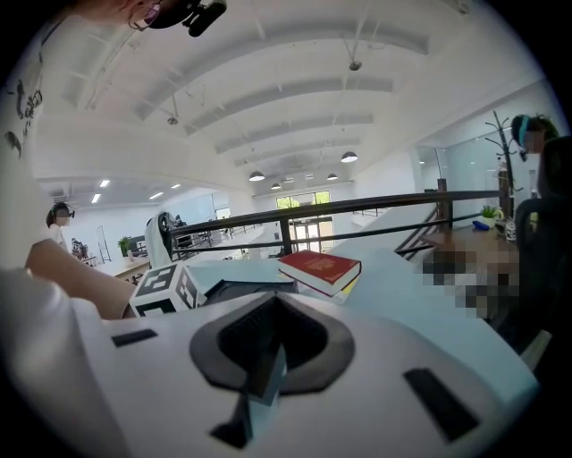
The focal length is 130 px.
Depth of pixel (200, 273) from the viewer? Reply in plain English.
In this image, the depth of pixel (200, 273) is roughly 0.71 m.
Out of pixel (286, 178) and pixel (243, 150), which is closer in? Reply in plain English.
For pixel (286, 178) versus pixel (243, 150), closer to the camera is pixel (243, 150).
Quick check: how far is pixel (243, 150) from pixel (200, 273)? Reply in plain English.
Measured point to point, pixel (243, 150) and pixel (200, 273) are 5.03 m apart.
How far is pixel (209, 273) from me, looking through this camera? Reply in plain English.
The camera's distance to pixel (209, 273) comes out to 0.69 m.
